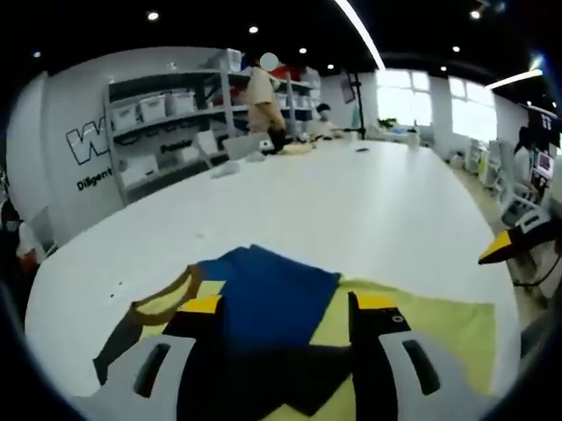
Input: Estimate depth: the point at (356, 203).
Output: 40.3 cm.
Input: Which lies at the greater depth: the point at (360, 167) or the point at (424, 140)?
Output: The point at (424, 140).
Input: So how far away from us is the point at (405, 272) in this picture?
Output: 20.6 cm.
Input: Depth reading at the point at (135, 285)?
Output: 21.9 cm.
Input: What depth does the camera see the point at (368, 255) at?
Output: 25.1 cm.
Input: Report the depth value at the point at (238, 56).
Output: 204.0 cm.
